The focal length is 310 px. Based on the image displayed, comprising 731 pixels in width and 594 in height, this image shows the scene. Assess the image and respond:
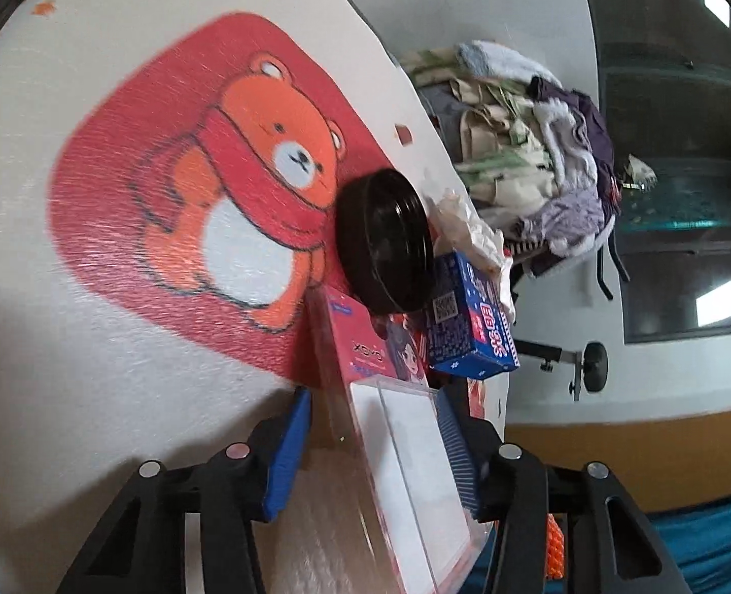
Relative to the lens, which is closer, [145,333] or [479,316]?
[145,333]

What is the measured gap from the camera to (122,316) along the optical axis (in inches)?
2.98

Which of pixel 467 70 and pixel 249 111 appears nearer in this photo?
pixel 249 111

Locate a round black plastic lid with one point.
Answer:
(383,241)

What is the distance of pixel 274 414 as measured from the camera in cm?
12.3

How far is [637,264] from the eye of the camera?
3.828 feet

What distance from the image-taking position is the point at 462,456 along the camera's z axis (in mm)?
81

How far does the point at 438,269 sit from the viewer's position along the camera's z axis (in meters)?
0.232

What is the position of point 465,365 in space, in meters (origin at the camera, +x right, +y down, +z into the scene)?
(0.072, 0.049, 0.214)

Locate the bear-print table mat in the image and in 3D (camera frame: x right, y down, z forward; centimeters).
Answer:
(121,278), at (-7.7, -0.7, 7.6)

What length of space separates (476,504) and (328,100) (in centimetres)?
21.9

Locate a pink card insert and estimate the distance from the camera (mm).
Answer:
[362,339], 148 mm

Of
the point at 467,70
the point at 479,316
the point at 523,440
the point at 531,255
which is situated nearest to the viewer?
the point at 479,316

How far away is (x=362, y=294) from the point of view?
178mm

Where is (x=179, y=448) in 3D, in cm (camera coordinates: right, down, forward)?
(-6.5, 5.1, 8.5)

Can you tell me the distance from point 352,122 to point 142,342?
18.7cm

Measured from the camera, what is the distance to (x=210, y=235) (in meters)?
0.106

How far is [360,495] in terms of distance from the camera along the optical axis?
100mm

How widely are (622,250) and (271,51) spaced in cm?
179.4

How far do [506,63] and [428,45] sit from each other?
24.9cm

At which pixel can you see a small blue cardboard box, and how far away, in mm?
(470,322), 200 mm
